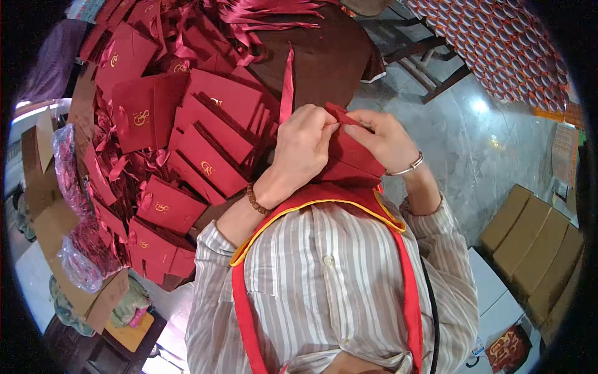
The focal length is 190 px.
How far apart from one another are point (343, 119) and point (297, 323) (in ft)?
0.780

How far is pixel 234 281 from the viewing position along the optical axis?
0.604 ft

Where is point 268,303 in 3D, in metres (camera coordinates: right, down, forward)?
(-0.027, 0.101, 0.147)

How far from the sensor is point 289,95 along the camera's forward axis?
29.8cm

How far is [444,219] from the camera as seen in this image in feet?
0.756

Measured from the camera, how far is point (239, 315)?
154mm

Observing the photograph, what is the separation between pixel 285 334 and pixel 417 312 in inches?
4.86

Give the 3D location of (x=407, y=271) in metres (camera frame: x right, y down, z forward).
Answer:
(0.108, 0.081, 0.155)

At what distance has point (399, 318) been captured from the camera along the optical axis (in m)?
0.131

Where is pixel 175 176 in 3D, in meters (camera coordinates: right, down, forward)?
(-0.260, -0.027, 0.340)

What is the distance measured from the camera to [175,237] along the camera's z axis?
15.16 inches

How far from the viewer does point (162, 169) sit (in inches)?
13.03

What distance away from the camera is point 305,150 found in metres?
0.205

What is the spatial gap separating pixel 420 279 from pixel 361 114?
0.206 metres

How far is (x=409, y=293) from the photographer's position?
138mm
